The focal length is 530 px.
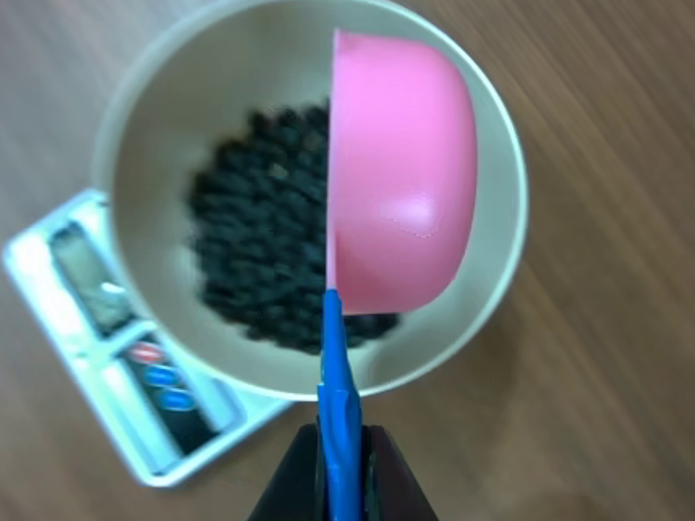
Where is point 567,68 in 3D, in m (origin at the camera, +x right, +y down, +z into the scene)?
(0.141, -0.123, 0.335)

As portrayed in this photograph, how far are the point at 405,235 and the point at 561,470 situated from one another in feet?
0.769

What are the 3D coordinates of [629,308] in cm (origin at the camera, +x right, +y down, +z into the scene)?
(16.9, 2.9, 31.3)

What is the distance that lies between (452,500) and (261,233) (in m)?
0.181

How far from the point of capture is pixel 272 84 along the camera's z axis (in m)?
0.257

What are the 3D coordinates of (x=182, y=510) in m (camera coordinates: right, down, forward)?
(-0.088, 0.134, 0.279)

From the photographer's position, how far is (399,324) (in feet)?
0.818

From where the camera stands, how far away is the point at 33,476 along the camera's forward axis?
0.276 meters

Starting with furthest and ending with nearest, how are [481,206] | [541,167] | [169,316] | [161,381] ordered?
[541,167] > [161,381] > [481,206] > [169,316]

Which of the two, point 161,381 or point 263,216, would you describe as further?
point 161,381

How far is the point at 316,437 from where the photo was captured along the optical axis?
0.085m

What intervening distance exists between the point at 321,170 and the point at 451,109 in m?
0.127

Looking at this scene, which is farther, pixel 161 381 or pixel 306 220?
pixel 161 381

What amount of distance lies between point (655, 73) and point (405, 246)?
30.3 centimetres

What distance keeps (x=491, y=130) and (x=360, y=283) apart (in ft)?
0.393

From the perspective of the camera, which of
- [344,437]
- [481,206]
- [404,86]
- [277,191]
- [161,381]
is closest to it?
[344,437]

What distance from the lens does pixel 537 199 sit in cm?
32.0

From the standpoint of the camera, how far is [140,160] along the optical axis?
0.221m

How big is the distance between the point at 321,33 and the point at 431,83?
0.122 metres

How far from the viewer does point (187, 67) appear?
221 millimetres

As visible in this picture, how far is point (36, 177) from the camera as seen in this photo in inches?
11.81

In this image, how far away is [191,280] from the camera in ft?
0.805

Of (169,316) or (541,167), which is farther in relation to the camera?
(541,167)
